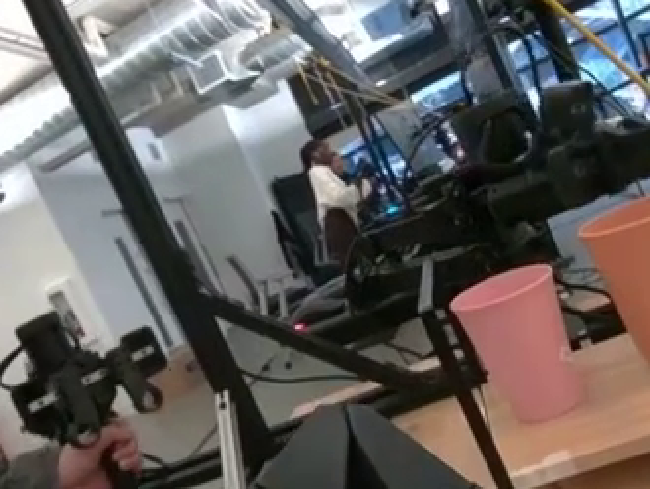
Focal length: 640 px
If the camera pans steadily, which direction, right or left, keeps the orange cup at pixel 647,239 in view the longest?
a. right
b. left
Answer: a.
If I poke the right side of the pink cup at pixel 507,312, as seen in the image, does it move closer to the orange cup at pixel 647,239?
a. yes
b. no
Answer: b.
To put the pink cup at pixel 507,312 at the image centre by sliding the object itself, should it move left or right?
a. right
b. left
Answer: b.
